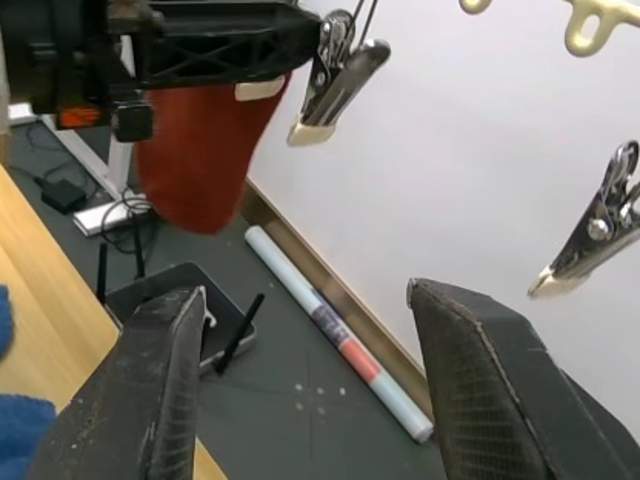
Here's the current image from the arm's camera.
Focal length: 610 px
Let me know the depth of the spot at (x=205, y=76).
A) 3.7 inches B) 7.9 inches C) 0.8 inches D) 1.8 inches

B) 7.9 inches

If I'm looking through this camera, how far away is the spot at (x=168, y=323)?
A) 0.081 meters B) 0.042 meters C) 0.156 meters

A) 0.081 meters

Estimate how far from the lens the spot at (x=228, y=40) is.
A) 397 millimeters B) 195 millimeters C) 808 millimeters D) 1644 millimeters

B) 195 millimeters

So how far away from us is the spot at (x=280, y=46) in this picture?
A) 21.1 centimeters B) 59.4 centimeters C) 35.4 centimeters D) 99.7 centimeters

A) 21.1 centimeters

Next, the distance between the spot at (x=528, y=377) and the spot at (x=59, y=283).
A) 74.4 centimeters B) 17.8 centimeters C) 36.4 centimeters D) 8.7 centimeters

C) 36.4 centimeters

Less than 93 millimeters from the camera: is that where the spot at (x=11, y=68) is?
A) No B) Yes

A) No

